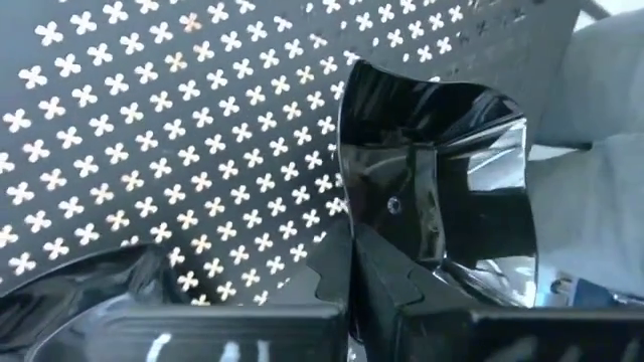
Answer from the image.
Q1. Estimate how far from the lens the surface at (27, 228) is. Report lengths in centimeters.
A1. 11.6

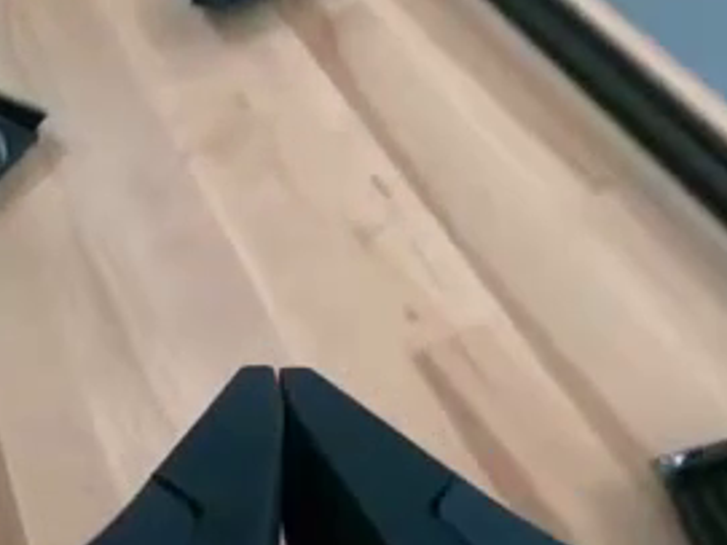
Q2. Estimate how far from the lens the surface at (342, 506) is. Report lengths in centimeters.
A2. 7.3

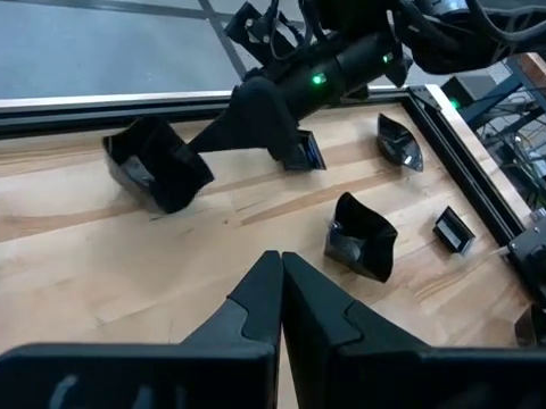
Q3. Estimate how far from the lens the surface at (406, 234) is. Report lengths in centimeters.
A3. 52.3

